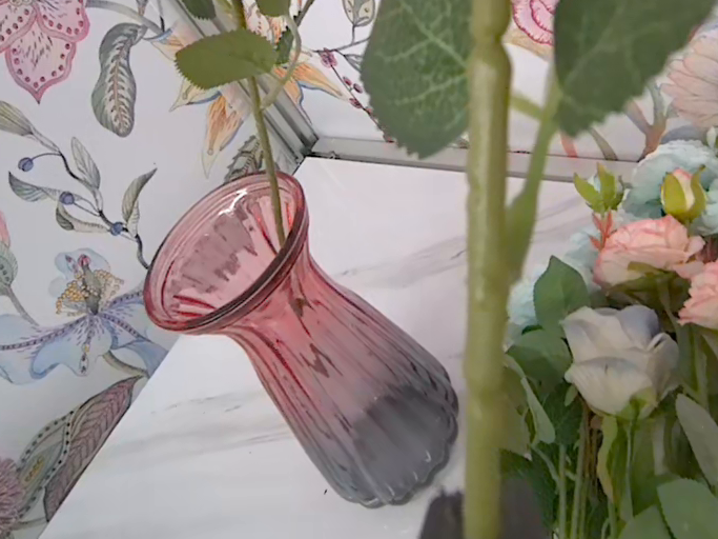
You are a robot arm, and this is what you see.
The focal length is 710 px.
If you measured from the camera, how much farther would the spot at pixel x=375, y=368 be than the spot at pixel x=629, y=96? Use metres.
0.379 m
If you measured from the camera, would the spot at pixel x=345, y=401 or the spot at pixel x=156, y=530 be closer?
the spot at pixel x=345, y=401
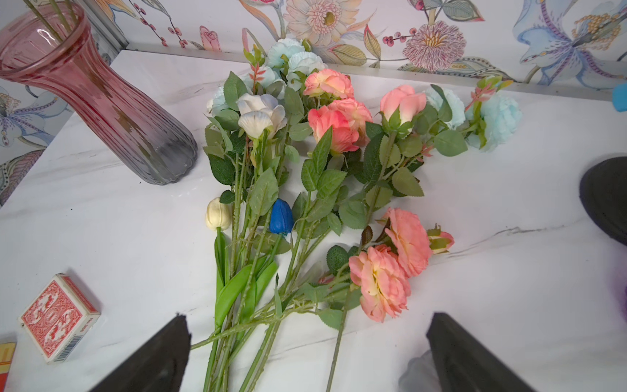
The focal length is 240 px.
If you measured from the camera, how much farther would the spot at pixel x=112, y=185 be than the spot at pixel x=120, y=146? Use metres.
0.104 m
